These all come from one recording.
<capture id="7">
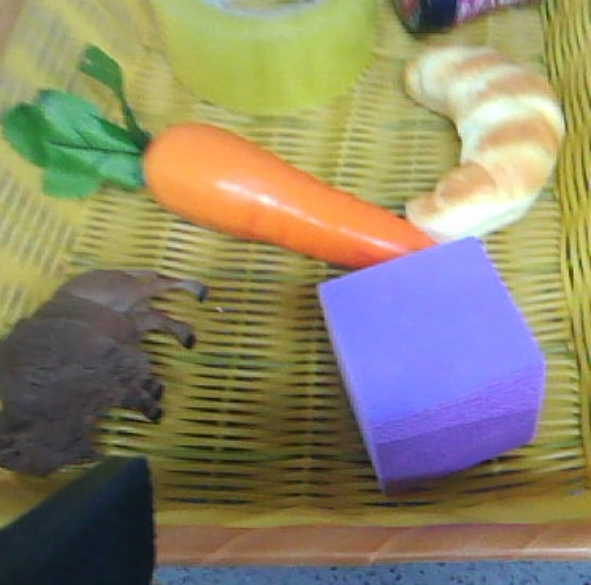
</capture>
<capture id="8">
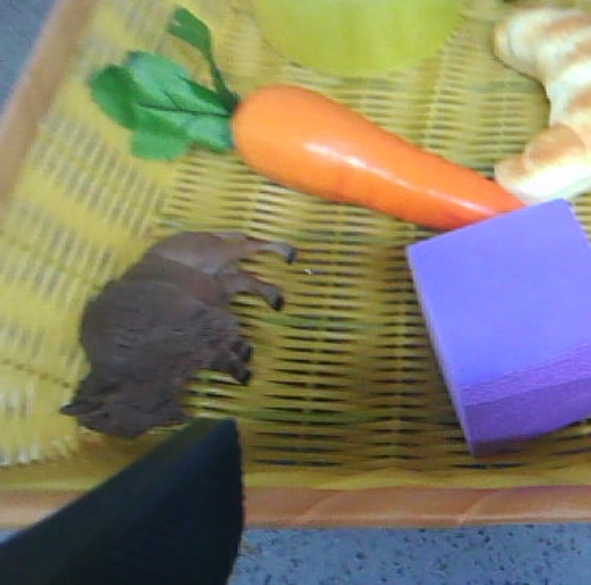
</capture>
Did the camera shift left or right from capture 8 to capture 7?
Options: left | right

right

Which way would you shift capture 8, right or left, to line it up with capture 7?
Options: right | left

left

